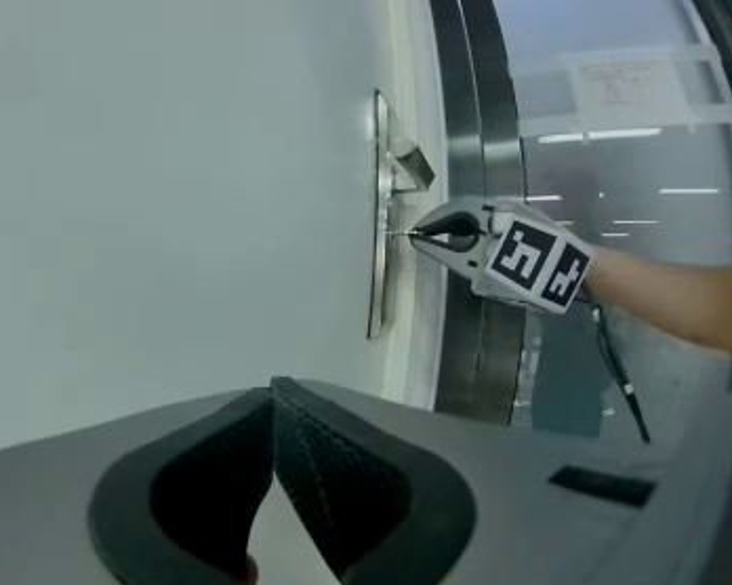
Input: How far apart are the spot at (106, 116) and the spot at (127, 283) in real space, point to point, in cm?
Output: about 8.0 centimeters
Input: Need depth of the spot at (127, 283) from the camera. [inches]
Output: about 4.7 inches
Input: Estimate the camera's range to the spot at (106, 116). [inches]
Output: about 3.7 inches
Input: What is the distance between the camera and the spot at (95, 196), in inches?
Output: about 3.8 inches
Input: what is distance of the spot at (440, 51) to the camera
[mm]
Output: about 733 millimeters
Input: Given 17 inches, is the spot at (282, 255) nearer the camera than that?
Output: yes
